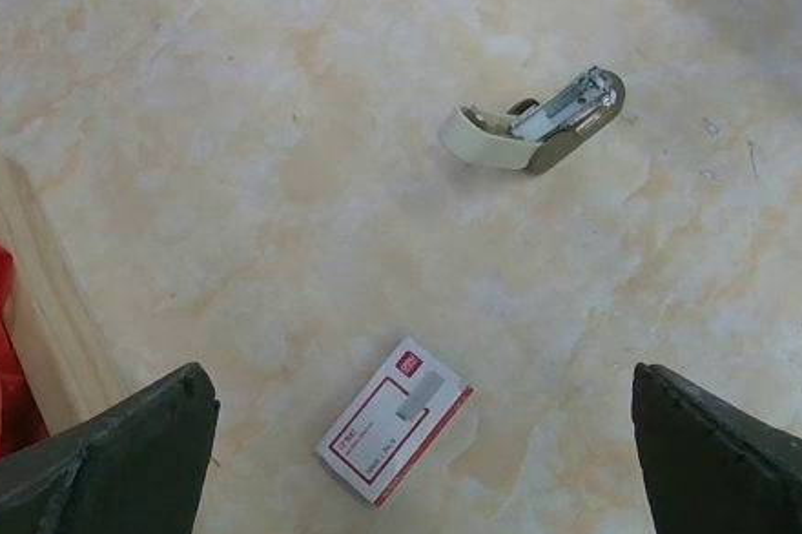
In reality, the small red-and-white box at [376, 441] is 3.9 cm wide.
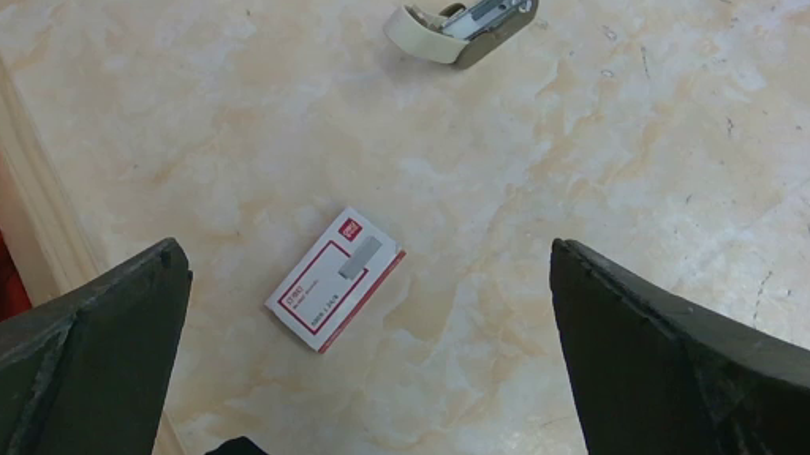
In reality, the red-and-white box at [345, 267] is 4.0 cm wide.
